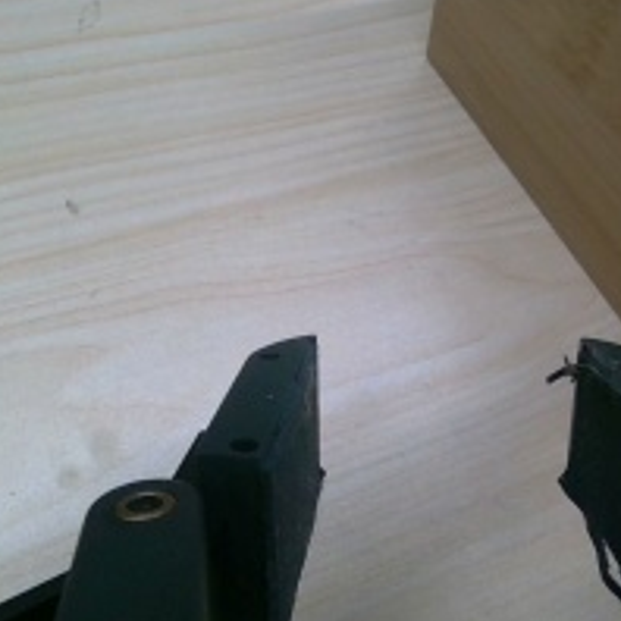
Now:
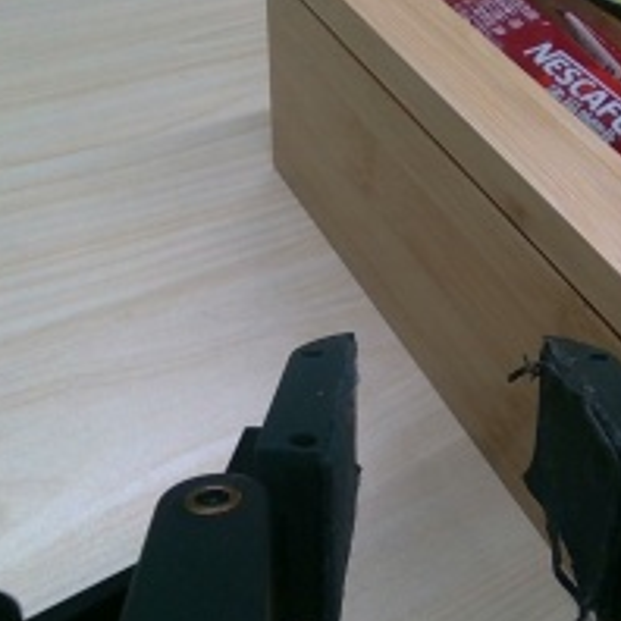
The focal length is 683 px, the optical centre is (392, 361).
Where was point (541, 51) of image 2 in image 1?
out of view
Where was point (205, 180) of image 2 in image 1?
[347, 68]
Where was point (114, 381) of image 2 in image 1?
[245, 294]
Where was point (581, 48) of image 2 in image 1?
out of view
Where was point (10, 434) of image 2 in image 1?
[121, 347]
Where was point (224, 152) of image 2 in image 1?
[368, 38]
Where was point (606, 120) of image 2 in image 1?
out of view
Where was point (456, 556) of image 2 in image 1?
out of view
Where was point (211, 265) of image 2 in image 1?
[358, 166]
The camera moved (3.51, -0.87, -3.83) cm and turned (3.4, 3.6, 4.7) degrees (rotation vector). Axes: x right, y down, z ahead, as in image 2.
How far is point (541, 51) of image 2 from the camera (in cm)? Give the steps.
Same point in image 1: out of view, so can't triangulate
Depth: about 17.4 cm
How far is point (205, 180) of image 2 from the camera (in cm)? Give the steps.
Same point in image 1: (347, 68)
Lens distortion: small
Without the rotation = (347, 68) rotated by (-3.4, -3.6, -4.7) degrees = (283, 119)
Disparity in x = 283 - 205 = 78 px
Pixels from centre = 283 - 392 = -109 px
Depth = (focal length * move right - pixels from centre * move ahead) / disparity = (683 * 3.51 - (-109) * (-3.83)) / 78 = (2397.33 - 417.47) / 78 = 1979.86 / 78 = 25.4 cm
